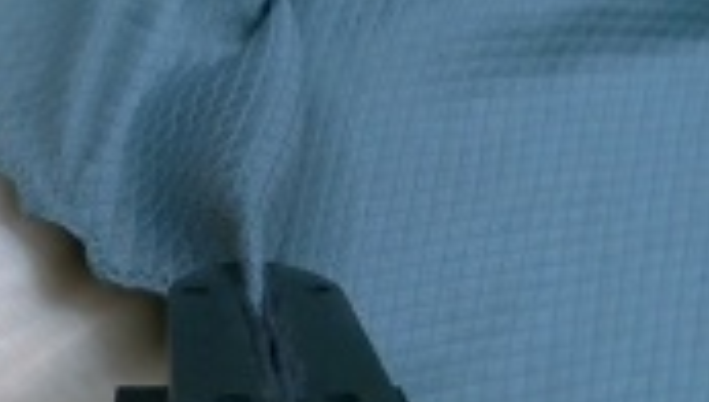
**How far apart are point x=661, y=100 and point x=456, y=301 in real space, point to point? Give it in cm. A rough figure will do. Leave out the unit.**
6

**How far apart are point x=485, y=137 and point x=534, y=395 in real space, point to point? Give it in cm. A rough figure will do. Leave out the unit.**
4

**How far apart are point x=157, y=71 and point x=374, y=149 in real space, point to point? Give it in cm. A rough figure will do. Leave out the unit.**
3

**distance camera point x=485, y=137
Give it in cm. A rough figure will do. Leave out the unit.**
14

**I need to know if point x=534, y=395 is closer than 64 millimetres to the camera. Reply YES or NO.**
NO

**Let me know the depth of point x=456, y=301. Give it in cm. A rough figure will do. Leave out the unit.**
12

